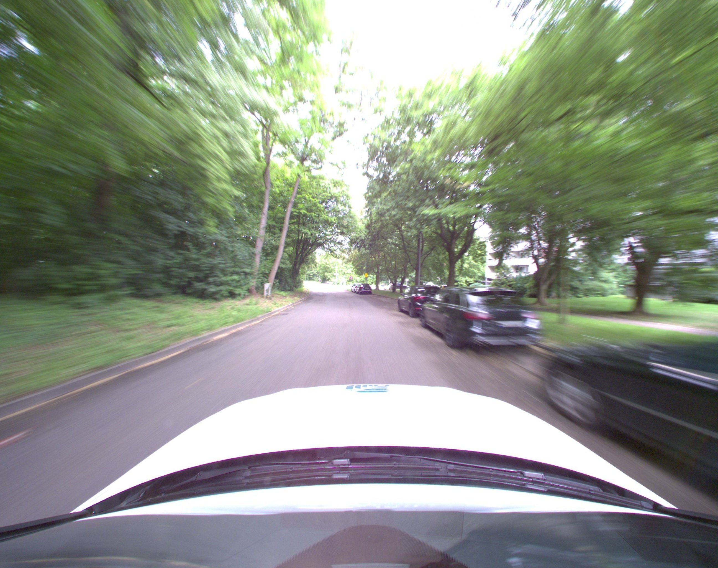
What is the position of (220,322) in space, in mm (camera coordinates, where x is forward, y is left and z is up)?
(9101, 4872, -1352)

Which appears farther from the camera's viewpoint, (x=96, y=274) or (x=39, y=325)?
(x=96, y=274)

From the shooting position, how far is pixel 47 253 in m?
8.27

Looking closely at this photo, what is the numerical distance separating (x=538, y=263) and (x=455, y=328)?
17.9 meters

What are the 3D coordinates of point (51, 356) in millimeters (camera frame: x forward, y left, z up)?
(4583, 5330, -1241)

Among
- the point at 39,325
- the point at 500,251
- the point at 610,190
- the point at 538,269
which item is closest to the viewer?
the point at 610,190

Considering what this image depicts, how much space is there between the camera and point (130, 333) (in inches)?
236

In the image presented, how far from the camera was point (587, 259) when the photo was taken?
2229 centimetres

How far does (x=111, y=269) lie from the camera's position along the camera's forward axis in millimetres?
7723

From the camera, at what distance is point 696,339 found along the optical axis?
1.98 m

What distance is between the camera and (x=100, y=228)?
7.48 meters

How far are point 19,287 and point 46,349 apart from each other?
22.4 ft

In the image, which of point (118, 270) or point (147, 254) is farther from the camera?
point (147, 254)

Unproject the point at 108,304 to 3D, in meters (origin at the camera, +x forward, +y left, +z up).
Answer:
(7.69, 7.32, -0.62)

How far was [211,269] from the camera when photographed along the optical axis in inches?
531

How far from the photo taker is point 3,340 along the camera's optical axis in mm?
4560

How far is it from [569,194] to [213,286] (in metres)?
14.1

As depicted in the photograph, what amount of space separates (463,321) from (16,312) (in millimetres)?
9532

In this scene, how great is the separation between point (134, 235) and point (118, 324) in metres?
4.70

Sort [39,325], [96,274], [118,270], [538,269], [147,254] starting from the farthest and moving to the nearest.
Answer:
1. [538,269]
2. [147,254]
3. [118,270]
4. [96,274]
5. [39,325]

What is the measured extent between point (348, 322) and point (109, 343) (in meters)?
6.88

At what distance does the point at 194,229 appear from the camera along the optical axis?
45.9ft

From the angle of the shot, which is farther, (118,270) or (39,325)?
(118,270)
